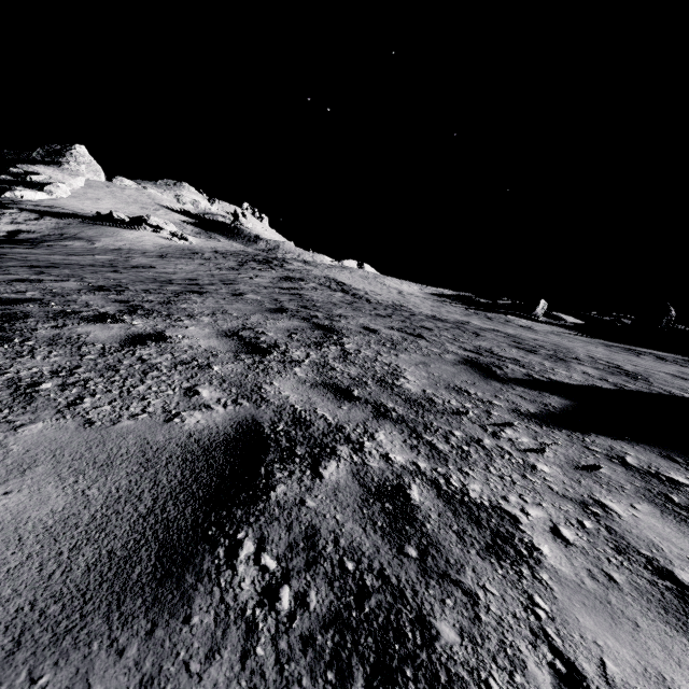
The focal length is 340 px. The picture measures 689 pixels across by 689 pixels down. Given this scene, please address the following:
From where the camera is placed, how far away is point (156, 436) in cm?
170

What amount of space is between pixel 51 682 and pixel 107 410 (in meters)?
1.36

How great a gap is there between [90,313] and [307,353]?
251 centimetres

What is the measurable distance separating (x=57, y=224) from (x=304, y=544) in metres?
32.1

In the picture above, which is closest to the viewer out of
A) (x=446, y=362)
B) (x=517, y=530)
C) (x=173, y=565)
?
(x=173, y=565)

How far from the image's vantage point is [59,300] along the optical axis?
4.39 m

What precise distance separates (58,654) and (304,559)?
24.7 inches

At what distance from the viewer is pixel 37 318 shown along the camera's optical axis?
11.0 feet

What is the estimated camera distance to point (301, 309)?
8.09 metres

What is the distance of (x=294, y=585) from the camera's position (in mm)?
1041

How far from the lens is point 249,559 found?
1.10 meters

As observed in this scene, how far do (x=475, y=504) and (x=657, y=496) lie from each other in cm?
130

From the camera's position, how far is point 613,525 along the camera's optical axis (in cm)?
166

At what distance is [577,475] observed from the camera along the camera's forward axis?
2.13 meters

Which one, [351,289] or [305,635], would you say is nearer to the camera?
[305,635]

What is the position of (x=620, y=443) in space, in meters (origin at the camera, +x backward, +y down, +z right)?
(-2.83, 0.81, 2.27)

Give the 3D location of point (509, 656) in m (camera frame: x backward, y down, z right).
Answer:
(-0.95, 0.86, 0.46)

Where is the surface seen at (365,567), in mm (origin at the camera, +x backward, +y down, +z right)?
(-1152, 747, 70)

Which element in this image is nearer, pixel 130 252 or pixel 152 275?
pixel 152 275

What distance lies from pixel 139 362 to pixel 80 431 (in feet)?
3.74

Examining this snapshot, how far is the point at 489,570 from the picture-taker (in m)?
1.24

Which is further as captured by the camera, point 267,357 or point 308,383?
point 267,357

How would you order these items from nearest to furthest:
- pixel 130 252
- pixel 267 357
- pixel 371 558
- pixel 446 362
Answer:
pixel 371 558 → pixel 267 357 → pixel 446 362 → pixel 130 252
